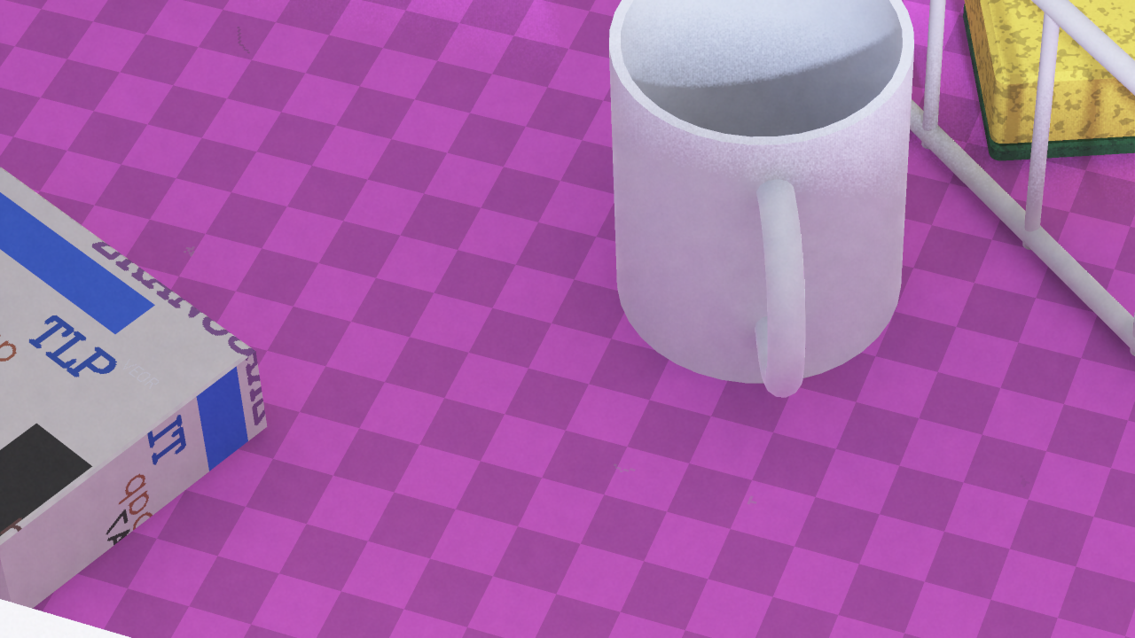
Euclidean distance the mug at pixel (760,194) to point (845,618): 11.2 centimetres.
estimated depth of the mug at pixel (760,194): 87.9 centimetres.
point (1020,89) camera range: 97.2 centimetres.
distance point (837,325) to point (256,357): 15.8 centimetres.
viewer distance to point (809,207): 89.0 centimetres.
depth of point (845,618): 88.3 centimetres.
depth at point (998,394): 93.3 centimetres.
